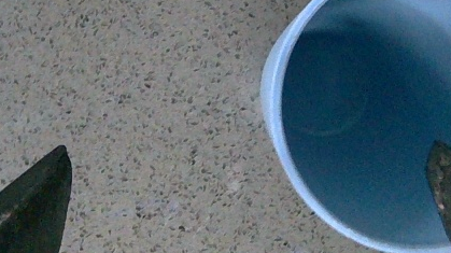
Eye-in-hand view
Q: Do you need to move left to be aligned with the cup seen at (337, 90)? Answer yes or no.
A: No.
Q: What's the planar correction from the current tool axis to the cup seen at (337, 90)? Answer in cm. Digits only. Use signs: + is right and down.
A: [5.8, 4.7]
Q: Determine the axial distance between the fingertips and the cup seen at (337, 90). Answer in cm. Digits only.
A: 10.2
